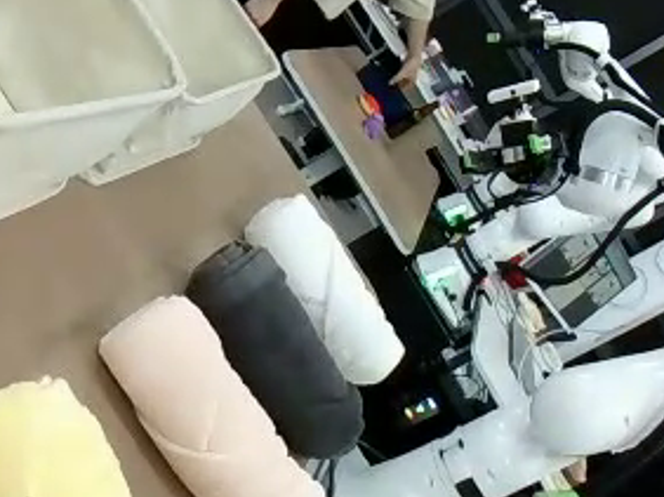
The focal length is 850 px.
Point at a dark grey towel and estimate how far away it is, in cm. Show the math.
Position in the image: (271, 347)
Endpoints: (215, 252), (341, 452)
Size in pixels = sqrt((341 - 215)^2 + (452 - 252)^2) = 236 px
Actual size ≈ 20.4 cm
Distance from the camera = focal length * actual size / size in pixels = 850 * 20.4 / 236 = 73.5 cm
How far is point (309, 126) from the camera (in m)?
2.225
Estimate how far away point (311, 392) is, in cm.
72.1
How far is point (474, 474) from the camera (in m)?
1.039
